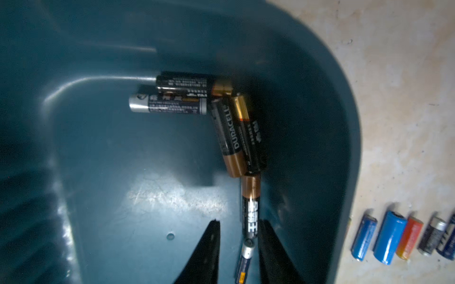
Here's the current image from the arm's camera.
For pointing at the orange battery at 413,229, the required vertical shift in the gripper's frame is down.
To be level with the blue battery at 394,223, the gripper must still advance 1.6 inches.
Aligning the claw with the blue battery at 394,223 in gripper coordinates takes 6.1 inches right and 1.9 inches down.
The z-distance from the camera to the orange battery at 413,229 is 6.4 inches.
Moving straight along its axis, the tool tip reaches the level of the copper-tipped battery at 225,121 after 1.2 inches.
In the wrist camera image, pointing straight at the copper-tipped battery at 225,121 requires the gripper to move up.
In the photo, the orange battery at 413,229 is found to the right of the gripper.
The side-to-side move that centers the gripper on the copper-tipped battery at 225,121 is 0.2 inches left.
